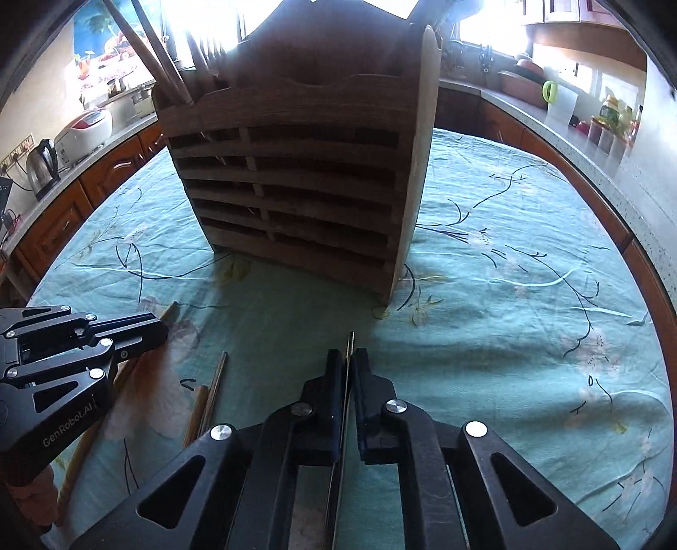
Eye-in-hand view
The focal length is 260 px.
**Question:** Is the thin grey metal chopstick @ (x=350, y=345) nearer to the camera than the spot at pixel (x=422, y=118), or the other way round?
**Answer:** the spot at pixel (x=422, y=118)

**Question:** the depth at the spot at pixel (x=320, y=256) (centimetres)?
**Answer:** 14.0 centimetres

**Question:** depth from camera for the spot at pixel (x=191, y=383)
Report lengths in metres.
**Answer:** 0.118 metres

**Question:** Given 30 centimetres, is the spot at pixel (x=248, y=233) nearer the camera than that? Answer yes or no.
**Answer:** yes

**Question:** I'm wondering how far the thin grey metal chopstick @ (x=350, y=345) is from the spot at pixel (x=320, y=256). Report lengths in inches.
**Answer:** 2.0 inches

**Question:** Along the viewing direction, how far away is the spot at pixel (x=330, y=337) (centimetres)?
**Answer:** 13.5 centimetres

